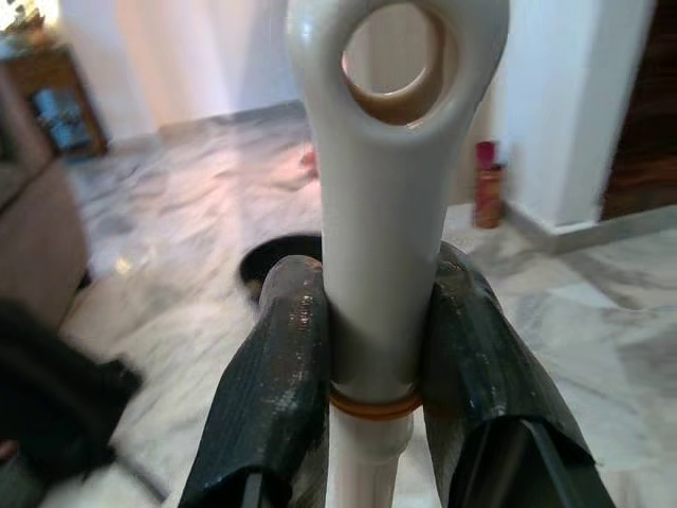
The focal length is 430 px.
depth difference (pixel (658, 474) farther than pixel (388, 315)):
75 cm
